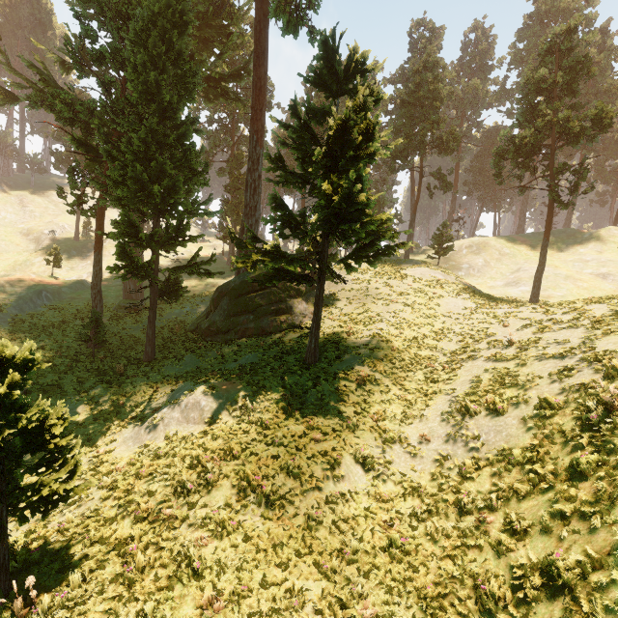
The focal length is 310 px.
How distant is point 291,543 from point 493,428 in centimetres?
755

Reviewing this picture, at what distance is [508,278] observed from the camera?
37906mm

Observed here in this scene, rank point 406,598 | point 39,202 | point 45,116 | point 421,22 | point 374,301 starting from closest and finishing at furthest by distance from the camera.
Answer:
point 406,598 → point 374,301 → point 421,22 → point 39,202 → point 45,116

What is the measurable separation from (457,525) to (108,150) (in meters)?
23.3

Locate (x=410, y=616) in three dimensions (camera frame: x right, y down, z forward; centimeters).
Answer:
(223, 674, 677)

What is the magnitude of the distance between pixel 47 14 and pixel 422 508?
10277 cm

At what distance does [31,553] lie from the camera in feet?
27.0

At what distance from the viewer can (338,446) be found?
11.5 m

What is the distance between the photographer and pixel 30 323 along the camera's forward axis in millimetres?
27109

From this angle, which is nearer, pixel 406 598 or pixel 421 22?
pixel 406 598

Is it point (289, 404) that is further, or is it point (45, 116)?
point (45, 116)

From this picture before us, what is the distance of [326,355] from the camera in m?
18.3

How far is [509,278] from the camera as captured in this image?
3778cm

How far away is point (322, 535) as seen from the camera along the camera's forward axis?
8453 mm

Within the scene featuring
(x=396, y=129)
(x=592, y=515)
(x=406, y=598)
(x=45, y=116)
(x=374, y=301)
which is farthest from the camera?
(x=45, y=116)

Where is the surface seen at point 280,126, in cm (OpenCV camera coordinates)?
(-139, -894, 1510)

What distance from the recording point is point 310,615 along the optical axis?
6.39 m

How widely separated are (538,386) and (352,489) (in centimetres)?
757

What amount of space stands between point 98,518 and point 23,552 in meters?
1.67

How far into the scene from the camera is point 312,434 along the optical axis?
11938 millimetres

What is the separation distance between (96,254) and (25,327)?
988cm

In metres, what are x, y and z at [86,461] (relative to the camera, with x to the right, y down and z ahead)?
(-9.45, 6.46, 13.12)

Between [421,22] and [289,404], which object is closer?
[289,404]
